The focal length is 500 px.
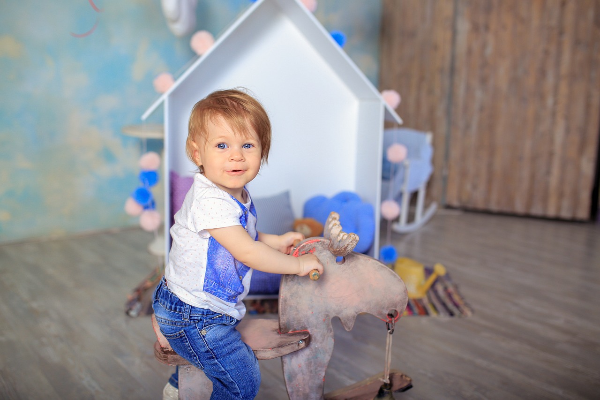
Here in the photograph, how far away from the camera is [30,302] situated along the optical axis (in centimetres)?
215

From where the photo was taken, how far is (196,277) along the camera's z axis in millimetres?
1115

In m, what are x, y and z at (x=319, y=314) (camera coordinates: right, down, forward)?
(0.05, 0.29, 1.25)

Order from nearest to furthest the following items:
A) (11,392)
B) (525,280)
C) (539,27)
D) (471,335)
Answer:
(11,392), (471,335), (525,280), (539,27)

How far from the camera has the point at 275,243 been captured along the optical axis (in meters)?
1.30

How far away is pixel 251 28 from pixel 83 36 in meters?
1.50

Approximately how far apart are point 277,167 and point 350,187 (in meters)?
0.42

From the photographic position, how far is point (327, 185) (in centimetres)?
254

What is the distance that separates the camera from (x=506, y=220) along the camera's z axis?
388 cm

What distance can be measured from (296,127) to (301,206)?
41 centimetres

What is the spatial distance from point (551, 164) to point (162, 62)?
2.97 m

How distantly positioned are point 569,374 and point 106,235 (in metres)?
2.72

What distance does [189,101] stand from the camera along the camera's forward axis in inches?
83.4

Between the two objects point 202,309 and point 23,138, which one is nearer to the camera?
point 202,309

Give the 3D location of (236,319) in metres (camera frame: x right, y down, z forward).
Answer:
(-0.15, 0.28, 1.17)

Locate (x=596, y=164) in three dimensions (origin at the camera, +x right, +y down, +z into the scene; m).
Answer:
(2.23, -0.26, 3.75)

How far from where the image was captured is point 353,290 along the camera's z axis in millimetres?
1259

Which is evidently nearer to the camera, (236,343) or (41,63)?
(236,343)

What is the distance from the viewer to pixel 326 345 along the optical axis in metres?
1.27

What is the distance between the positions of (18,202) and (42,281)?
2.82 ft

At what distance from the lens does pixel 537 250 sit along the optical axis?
3061mm

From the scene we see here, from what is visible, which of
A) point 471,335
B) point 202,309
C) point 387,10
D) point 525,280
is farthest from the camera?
point 387,10

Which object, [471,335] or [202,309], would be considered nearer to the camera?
[202,309]
